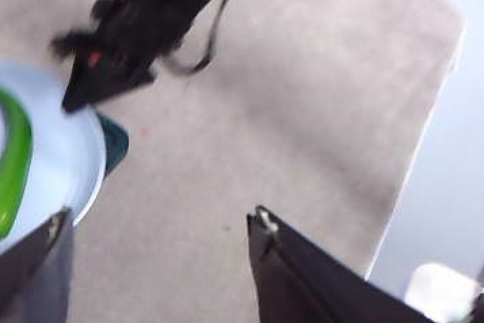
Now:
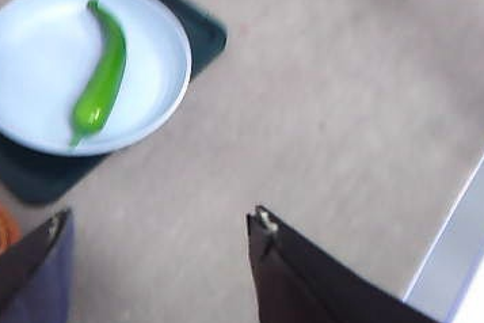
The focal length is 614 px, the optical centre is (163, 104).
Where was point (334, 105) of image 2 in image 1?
[236, 204]
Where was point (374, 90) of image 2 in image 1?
[274, 185]
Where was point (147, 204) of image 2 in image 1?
hidden
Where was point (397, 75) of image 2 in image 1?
[294, 169]
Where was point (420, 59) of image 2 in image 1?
[314, 151]
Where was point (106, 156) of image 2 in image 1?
hidden
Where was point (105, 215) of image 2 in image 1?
out of view
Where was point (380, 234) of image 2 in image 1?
out of view
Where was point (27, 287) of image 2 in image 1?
on the gripper
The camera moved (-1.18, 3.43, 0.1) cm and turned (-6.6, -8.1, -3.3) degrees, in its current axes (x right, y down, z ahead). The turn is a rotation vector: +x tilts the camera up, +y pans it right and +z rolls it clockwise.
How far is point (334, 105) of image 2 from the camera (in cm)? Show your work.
Match in image 1: (236, 204)
Lens distortion: small
Corrected for the turn = (236, 204) rotated by (6.6, 8.1, 3.3) degrees = (321, 141)
Parallax in y = 141 - 105 = 36 px
Pixels from centre = 141 - 104 = 37 px
Depth = (focal length * move down - pixels from centre * move ahead) / parallax = (614 * 3.43 - 37 * 0.1) / 36 = (2106.02 - 3.7) / 36 = 2102.32 / 36 = 58.4 cm
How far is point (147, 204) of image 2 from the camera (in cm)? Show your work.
Match in image 1: hidden, so can't triangulate
Depth ~ 51.8 cm
